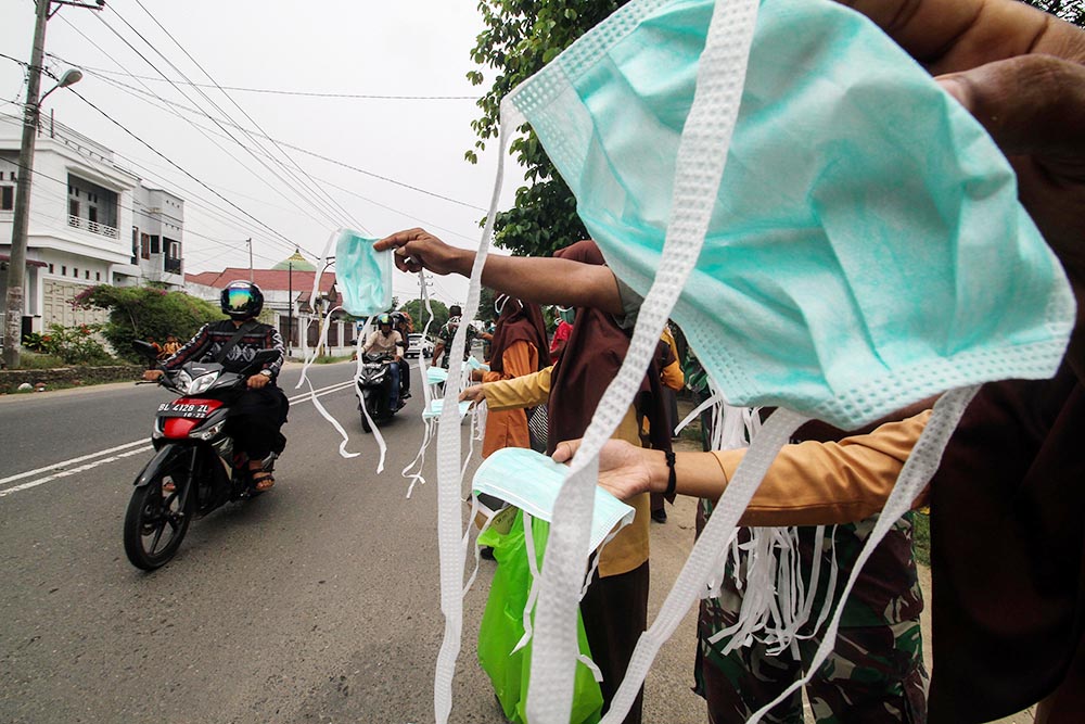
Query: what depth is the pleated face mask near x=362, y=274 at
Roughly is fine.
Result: 108 cm
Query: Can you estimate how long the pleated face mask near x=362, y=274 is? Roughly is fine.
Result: 16 cm
